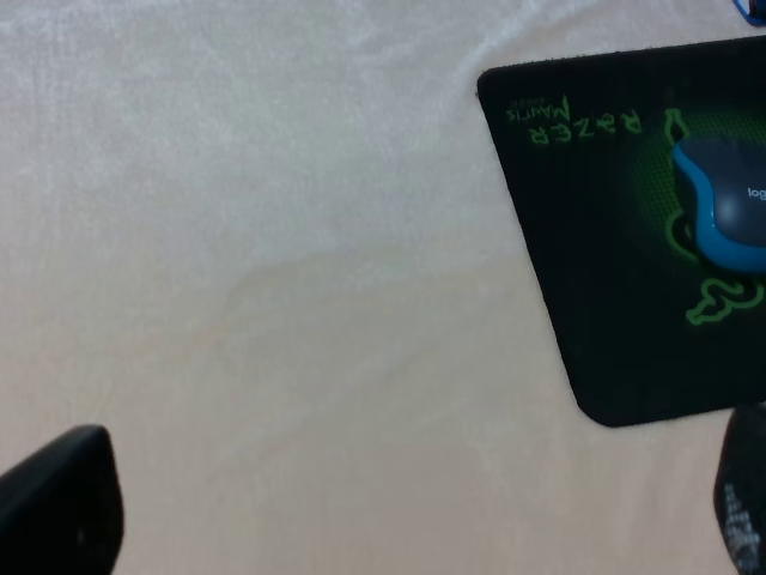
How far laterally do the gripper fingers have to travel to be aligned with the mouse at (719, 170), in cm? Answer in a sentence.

The side-to-side move that centers the gripper on the mouse at (719, 170) is 17.7 cm to the right.

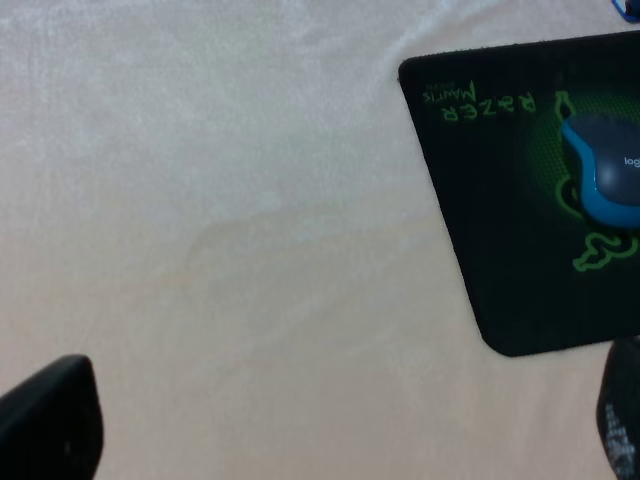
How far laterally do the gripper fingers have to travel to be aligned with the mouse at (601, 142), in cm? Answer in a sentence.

The side-to-side move that centers the gripper on the mouse at (601, 142) is 17.8 cm to the right.

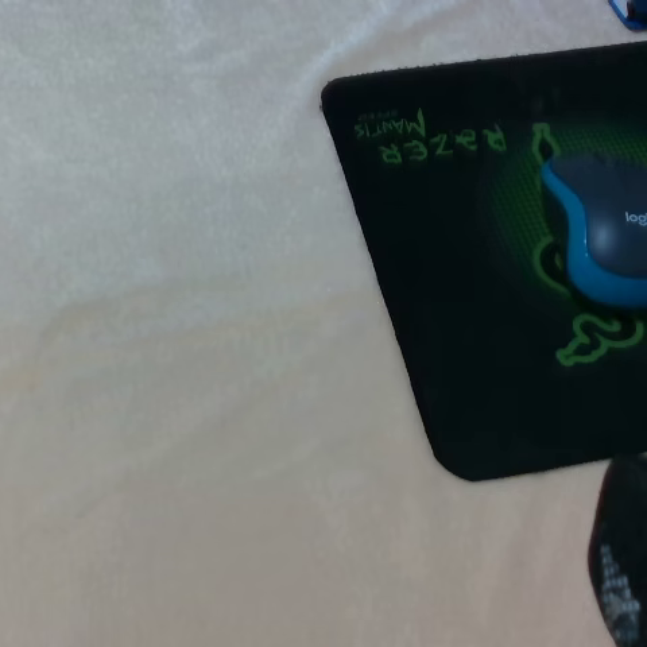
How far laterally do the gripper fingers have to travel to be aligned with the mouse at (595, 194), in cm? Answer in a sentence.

The side-to-side move that centers the gripper on the mouse at (595, 194) is 17.7 cm to the right.

